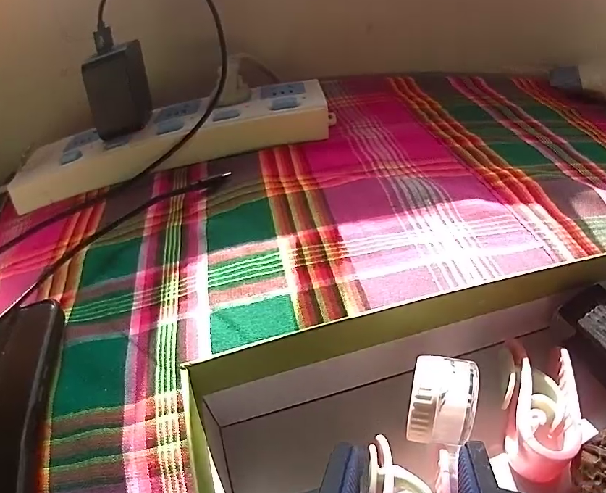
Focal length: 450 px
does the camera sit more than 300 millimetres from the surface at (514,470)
no
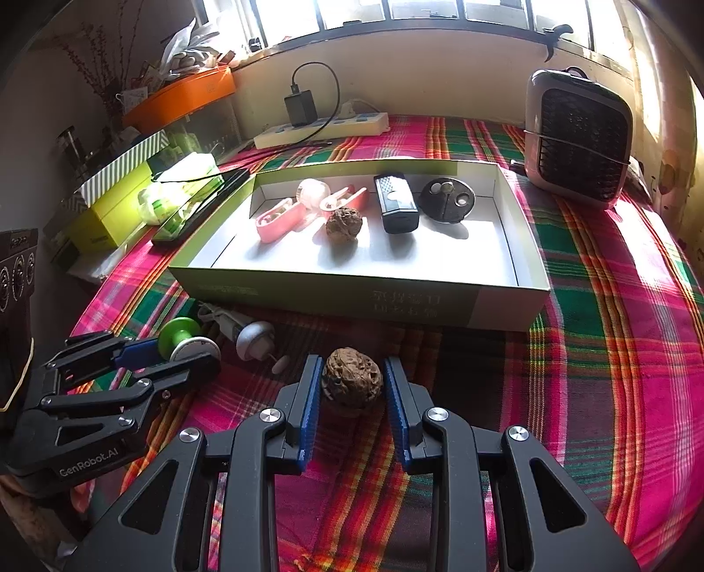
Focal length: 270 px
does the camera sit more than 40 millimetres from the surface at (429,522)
yes
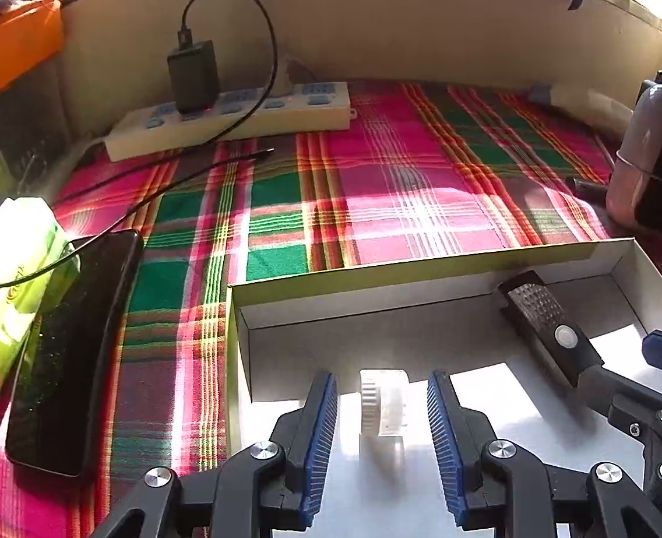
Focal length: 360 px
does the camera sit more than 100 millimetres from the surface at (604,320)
yes
